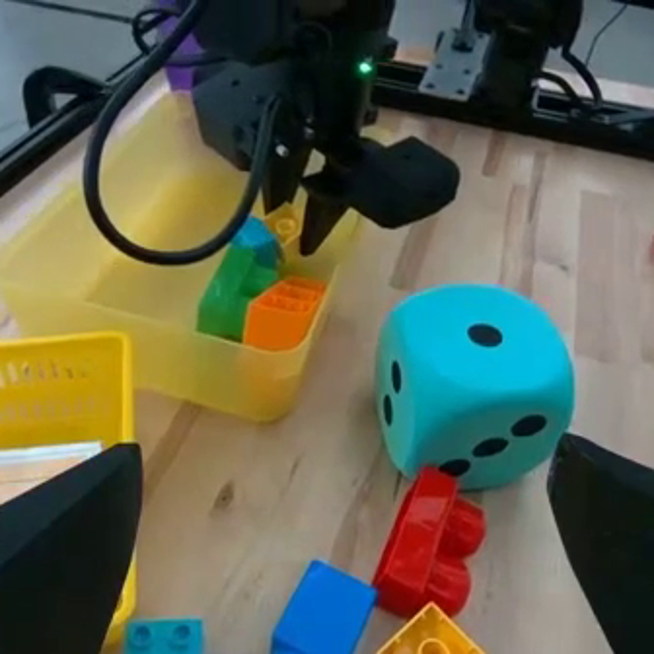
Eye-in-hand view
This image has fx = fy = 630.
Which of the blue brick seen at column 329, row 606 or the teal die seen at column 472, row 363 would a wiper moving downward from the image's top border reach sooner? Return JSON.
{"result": "the teal die"}
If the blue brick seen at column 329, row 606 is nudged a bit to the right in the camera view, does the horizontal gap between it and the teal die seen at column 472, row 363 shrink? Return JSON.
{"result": "yes"}
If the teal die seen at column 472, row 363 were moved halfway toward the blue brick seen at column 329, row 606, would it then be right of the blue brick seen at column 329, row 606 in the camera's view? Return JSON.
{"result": "yes"}
